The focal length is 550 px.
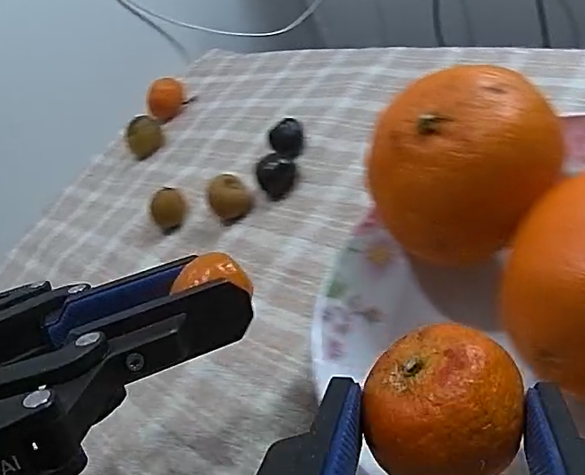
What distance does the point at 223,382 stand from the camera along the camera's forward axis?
0.24 metres

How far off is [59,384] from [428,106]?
5.48 inches

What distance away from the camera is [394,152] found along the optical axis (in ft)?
0.59

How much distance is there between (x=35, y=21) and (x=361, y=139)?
0.35 metres

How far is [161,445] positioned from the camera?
0.769 ft

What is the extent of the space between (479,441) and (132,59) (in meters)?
0.53

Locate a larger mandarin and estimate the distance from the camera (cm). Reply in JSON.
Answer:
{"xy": [444, 406], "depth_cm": 10.3}

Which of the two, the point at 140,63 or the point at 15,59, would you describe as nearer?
the point at 15,59

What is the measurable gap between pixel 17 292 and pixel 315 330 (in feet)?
0.39

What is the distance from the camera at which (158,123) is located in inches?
19.62

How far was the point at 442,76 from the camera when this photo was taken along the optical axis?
18.5cm

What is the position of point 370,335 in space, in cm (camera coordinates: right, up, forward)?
(2.8, -3.5, 19.7)

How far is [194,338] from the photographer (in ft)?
0.49

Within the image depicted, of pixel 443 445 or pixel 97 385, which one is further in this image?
pixel 97 385

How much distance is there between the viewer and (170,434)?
0.775ft

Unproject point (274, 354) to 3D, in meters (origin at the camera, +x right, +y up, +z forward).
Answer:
(-0.009, -0.051, 0.241)

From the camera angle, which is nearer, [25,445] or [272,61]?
[25,445]

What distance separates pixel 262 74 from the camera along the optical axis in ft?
1.54
